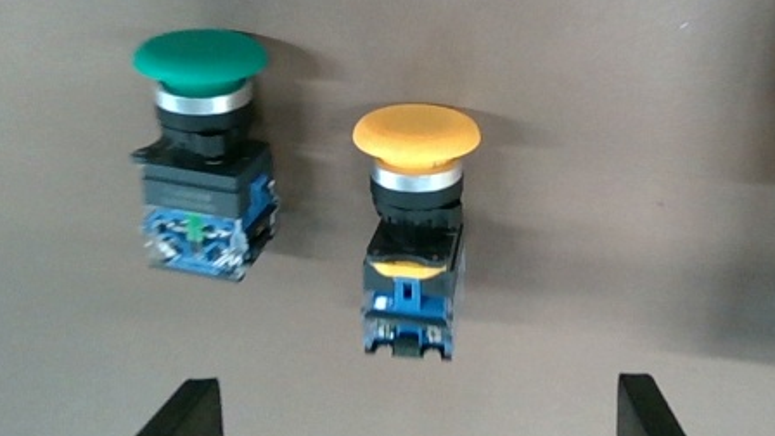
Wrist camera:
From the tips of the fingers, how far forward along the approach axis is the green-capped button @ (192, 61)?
43 millimeters
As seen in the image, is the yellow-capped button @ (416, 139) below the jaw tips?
no
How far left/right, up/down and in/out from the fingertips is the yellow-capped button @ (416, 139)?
4 millimeters to the left, 58 millimeters up, 41 millimeters forward
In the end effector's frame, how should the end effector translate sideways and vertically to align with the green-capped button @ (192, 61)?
71 millimeters to the left, 81 millimeters up
